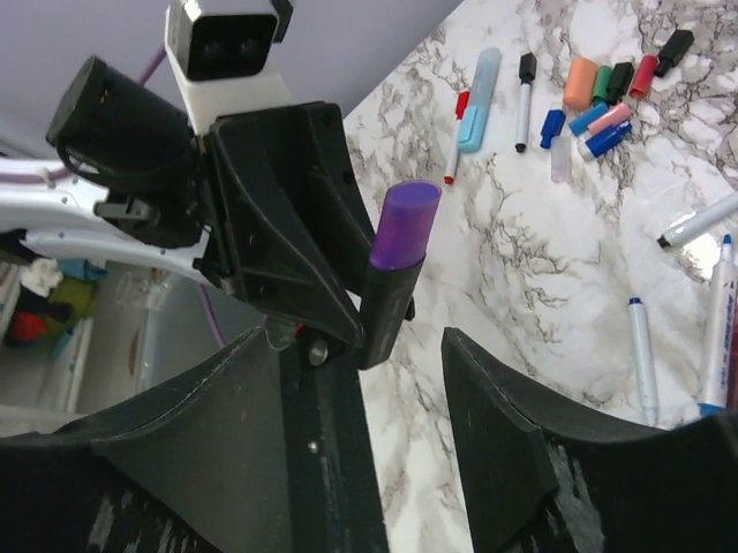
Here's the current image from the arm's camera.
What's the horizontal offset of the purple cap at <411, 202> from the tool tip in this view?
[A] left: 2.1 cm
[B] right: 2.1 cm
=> B
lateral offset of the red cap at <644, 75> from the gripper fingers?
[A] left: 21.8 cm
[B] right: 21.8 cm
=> B
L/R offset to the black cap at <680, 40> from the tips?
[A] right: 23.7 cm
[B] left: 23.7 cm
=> A
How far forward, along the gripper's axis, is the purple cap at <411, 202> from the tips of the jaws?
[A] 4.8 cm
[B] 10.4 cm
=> A
